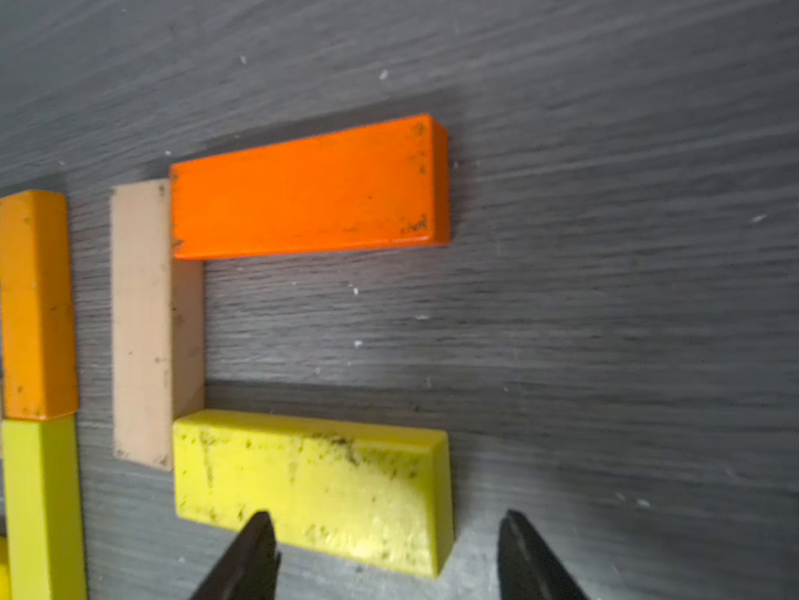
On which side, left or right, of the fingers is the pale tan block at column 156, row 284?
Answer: Looks like left.
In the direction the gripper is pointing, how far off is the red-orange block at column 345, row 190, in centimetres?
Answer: 5.0 cm.
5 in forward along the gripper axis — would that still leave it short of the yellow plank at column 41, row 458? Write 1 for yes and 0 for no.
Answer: 0
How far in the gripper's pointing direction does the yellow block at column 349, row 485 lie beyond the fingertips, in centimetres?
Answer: Around 1.9 cm to go.
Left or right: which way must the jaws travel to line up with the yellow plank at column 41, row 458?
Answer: Left, I think.
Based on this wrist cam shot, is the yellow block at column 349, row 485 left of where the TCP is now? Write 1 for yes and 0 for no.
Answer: 1
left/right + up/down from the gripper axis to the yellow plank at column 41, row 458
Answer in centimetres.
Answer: It's 14.6 cm left and 5.4 cm down in the gripper's frame.
